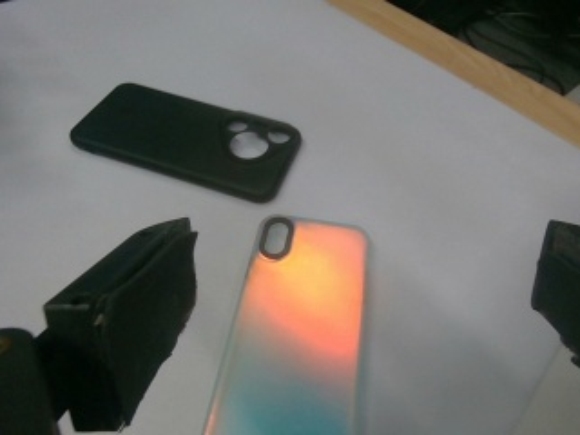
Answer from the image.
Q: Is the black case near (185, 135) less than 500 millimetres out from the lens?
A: yes
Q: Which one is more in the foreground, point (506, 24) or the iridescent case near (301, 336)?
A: The iridescent case near (301, 336) is nearer the lens.
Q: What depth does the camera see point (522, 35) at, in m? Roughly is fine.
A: Maybe 1.59 metres.
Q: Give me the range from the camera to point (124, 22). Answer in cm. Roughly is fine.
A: Its depth is about 41 centimetres.
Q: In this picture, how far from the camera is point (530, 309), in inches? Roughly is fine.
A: Its depth is about 9 inches.
